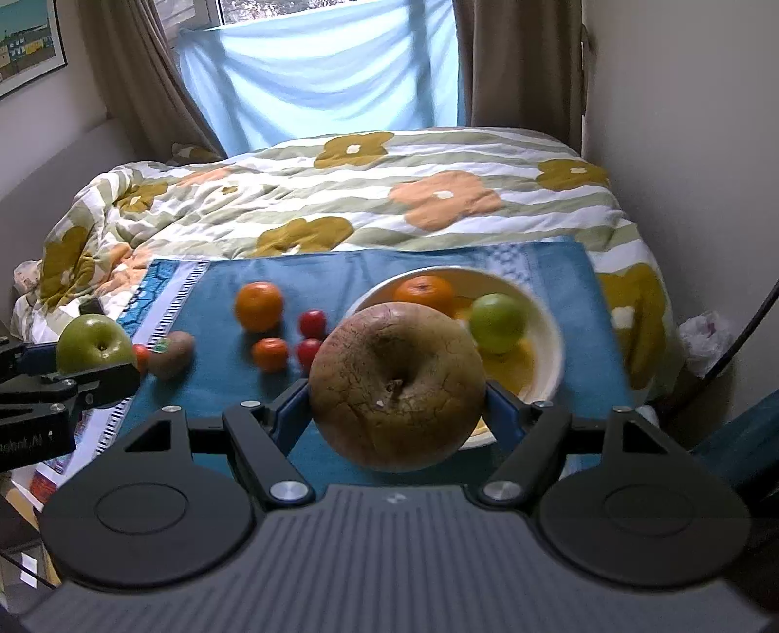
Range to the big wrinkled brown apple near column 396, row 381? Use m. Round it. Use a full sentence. The distance from the camera to the big wrinkled brown apple near column 396, row 381 is 0.12 m.
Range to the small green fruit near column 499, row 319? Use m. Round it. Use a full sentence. The distance from the camera to the small green fruit near column 499, row 319 is 0.30 m.
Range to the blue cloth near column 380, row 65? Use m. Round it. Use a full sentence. The distance from the camera to the blue cloth near column 380, row 65 is 1.35 m.
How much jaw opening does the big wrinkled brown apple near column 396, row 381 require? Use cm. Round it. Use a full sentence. To fit around the big wrinkled brown apple near column 396, row 381, the fingers should spread 6 cm.
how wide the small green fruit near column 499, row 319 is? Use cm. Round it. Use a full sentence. The small green fruit near column 499, row 319 has a width of 5 cm.
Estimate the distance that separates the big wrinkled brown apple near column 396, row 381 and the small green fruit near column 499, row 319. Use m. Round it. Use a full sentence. Between the big wrinkled brown apple near column 396, row 381 and the small green fruit near column 499, row 319, the distance is 0.21 m.
